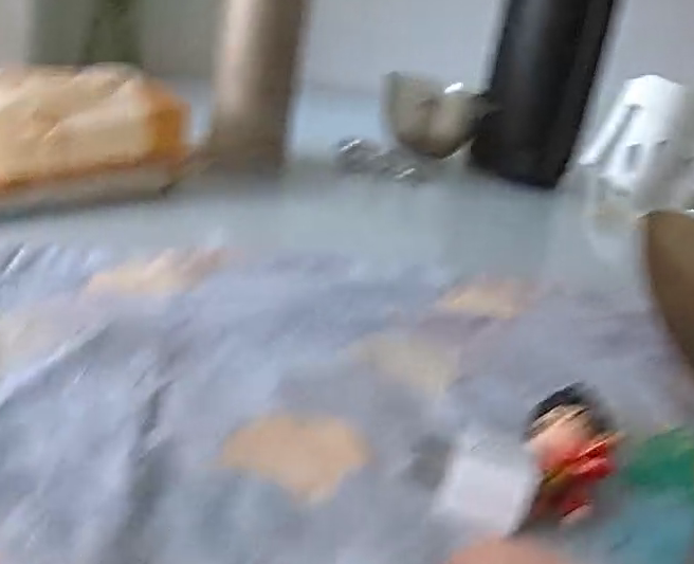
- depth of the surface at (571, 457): 9.0in
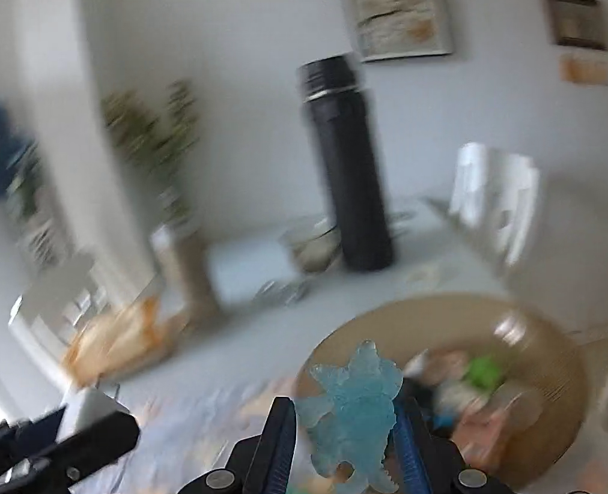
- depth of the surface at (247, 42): 36.4in
